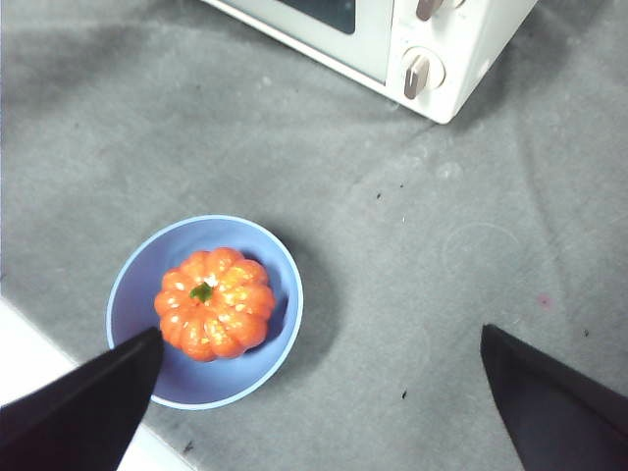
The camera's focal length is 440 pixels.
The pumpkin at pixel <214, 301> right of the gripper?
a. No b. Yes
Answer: a
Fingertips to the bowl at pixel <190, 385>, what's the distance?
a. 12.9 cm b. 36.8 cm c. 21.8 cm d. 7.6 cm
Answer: c
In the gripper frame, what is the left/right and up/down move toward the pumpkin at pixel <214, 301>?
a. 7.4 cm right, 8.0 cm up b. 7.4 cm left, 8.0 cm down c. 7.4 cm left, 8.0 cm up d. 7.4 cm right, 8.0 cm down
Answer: b
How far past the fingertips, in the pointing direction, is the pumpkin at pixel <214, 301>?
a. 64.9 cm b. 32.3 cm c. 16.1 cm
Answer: c
